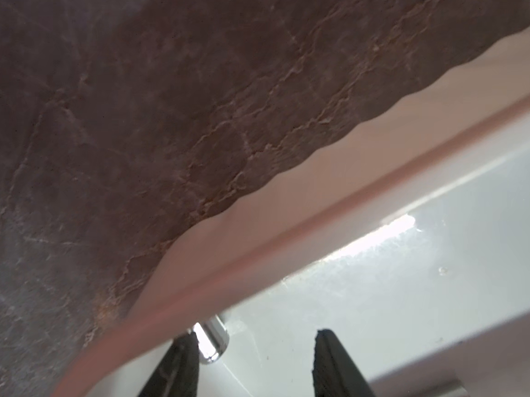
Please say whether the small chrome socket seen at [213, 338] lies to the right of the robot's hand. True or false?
False.
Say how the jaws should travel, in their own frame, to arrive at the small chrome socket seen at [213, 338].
Left: 1.6 cm, down: 2.2 cm, forward: 1.9 cm.
